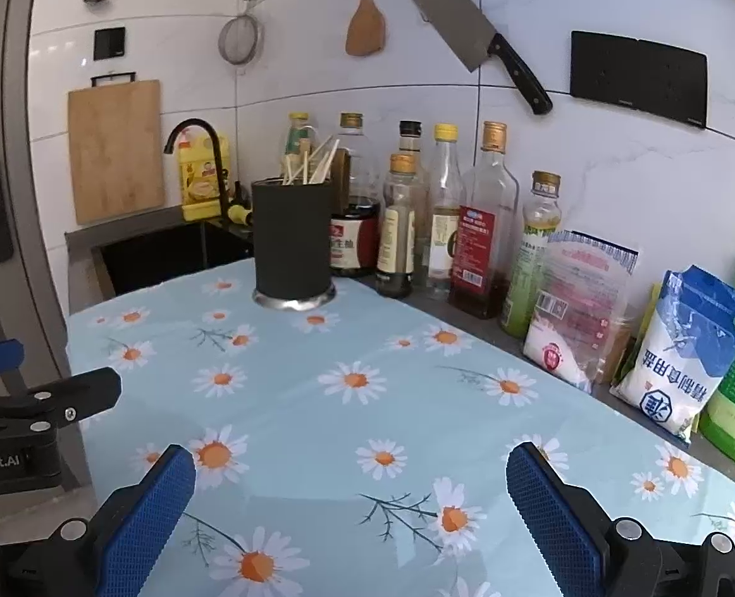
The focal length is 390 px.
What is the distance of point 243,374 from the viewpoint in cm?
37.1

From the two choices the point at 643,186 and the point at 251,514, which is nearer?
the point at 251,514

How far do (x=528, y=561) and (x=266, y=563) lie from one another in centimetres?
17.0

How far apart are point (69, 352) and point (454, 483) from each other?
1.534ft

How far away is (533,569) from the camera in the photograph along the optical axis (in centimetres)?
19.0

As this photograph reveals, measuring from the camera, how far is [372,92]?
2.021 feet

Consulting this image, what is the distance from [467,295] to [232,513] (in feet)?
1.307

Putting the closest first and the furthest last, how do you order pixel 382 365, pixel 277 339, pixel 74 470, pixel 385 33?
pixel 382 365, pixel 277 339, pixel 385 33, pixel 74 470

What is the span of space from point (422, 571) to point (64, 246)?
1075 millimetres

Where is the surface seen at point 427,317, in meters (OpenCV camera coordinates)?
(0.077, 0.024, 0.499)

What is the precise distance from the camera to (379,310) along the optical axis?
517mm

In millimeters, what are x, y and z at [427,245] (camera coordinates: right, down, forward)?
(82, -74, 530)

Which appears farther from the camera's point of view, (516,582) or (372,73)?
(372,73)

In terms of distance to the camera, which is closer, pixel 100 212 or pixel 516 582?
pixel 516 582

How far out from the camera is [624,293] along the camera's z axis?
0.323m

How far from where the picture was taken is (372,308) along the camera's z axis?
0.521 metres

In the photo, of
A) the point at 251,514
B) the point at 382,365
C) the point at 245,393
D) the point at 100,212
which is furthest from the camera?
the point at 100,212

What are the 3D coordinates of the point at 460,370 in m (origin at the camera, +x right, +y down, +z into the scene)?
(0.098, 0.074, 0.398)

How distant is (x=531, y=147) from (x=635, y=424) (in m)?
0.350

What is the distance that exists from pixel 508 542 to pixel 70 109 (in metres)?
1.141

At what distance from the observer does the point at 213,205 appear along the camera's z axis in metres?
0.988

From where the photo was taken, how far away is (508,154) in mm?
472

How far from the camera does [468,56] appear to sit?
46.2 centimetres
